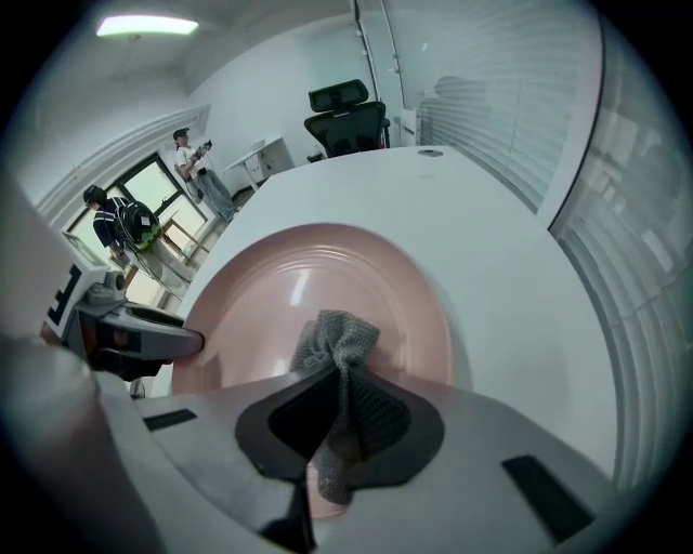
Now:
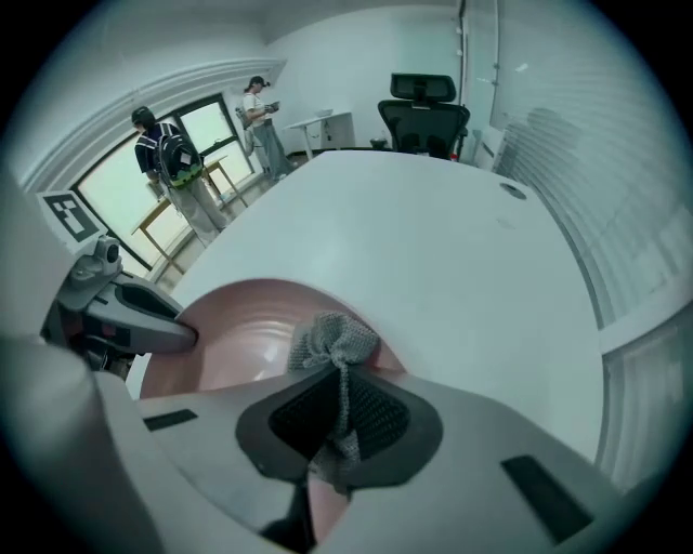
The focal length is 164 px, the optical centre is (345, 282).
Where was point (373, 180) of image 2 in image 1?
[317, 183]
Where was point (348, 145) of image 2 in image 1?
[287, 167]
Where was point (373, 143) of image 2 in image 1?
[309, 159]
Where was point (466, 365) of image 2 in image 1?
[423, 262]
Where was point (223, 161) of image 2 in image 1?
[176, 217]
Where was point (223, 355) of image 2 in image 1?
[241, 333]
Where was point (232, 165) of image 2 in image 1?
[185, 218]
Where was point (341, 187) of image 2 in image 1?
[295, 196]
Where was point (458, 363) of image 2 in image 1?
[416, 263]
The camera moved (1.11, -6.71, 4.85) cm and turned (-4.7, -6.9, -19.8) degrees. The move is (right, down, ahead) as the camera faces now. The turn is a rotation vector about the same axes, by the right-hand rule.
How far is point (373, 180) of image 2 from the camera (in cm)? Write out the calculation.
Match in image 1: (317, 183)
Lens distortion: too large to triangulate
Depth ≈ 28.0 cm
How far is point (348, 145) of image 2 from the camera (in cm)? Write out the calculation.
Match in image 1: (287, 167)
Lens distortion: too large to triangulate
Depth ≈ 252.1 cm
